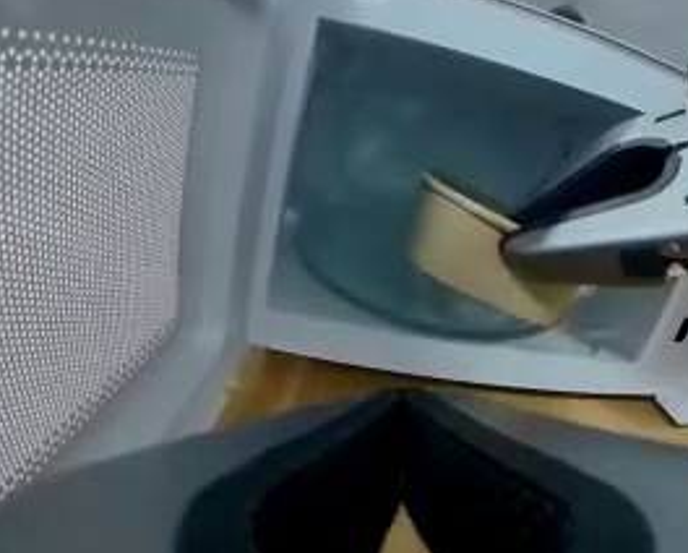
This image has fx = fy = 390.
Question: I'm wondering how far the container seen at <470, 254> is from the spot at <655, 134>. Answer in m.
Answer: Roughly 0.11 meters

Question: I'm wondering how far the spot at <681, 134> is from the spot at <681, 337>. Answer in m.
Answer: Roughly 0.19 meters

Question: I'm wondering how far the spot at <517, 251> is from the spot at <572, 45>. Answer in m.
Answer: Roughly 0.11 meters

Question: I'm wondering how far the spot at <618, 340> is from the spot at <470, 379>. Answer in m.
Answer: Roughly 0.12 meters

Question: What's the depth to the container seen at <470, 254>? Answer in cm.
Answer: Roughly 20 centimeters

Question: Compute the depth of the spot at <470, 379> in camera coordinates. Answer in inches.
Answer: Roughly 11 inches

